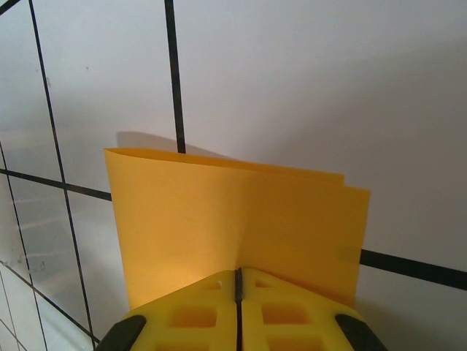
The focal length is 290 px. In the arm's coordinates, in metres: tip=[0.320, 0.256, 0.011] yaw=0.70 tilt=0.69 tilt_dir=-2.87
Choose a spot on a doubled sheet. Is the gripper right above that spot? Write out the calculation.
Doubled sheet: at (233, 212)
Where the gripper would land: (243, 282)
Error right in the image ~ -0.001 m
Error up in the image ~ 0.024 m
Image right, in the arm's axes = (cos(yaw), sin(yaw)) = (cos(0.70), sin(0.70)) = (0.765, 0.644)
Image up, in the arm's axes = (-sin(yaw), cos(yaw)) = (-0.644, 0.765)
Move = error right * image right + error up * image up = -0.001 * (0.765, 0.644) + 0.024 * (-0.644, 0.765) = (-0.016, 0.018) m
New position = tip + move = (0.320, 0.256) + (-0.016, 0.018) = (0.304, 0.274) m
Distance to move = sqrt((-0.016)**2 + 0.018**2) = 0.024 m
Lined up (within 0.02 m)? 0.024 >= 0.02, so no
